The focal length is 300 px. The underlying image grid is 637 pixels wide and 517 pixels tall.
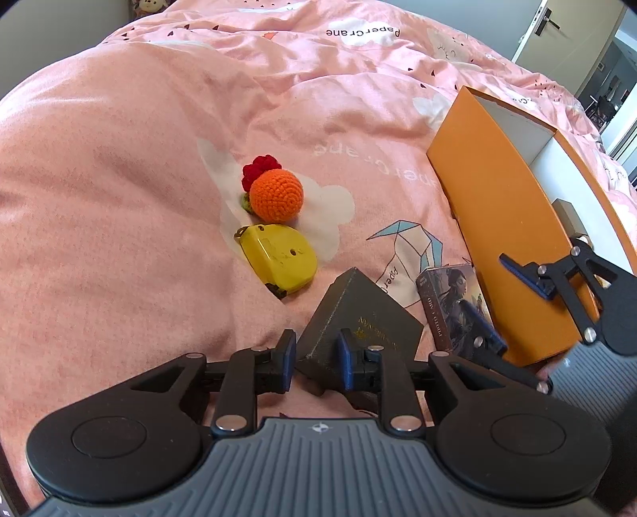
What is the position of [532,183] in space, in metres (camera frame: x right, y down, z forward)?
(0.181, -0.070, 0.200)

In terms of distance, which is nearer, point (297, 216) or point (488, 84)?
point (297, 216)

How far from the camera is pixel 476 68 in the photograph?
683mm

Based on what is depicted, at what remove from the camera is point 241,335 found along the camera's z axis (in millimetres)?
158

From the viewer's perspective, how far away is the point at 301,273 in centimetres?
21.5

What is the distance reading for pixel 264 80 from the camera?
32.4 centimetres

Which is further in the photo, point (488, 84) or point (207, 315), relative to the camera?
point (488, 84)

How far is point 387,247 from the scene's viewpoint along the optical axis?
25.4 cm

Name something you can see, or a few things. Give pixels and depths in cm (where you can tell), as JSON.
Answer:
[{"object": "orange storage box", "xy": [497, 222], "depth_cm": 25.0}, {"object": "door", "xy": [565, 35]}, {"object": "yellow tape measure", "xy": [280, 259], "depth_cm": 20.8}, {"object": "pink duvet", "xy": [119, 198], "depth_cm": 11.6}, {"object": "orange crochet ball", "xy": [276, 195], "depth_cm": 21.4}, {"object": "picture card box", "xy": [454, 302], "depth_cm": 23.8}]

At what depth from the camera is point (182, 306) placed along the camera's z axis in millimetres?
120

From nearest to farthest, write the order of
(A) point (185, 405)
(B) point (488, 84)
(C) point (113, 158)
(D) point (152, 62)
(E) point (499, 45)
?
1. (A) point (185, 405)
2. (C) point (113, 158)
3. (D) point (152, 62)
4. (B) point (488, 84)
5. (E) point (499, 45)

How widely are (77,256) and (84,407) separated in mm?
62

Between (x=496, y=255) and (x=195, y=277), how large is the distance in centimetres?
26.1

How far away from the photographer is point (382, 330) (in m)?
0.182

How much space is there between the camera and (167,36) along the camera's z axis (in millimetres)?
304

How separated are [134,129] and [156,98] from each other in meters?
0.045

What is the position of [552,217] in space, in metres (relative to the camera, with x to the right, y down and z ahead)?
(0.186, -0.039, 0.182)

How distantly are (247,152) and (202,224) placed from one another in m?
0.131
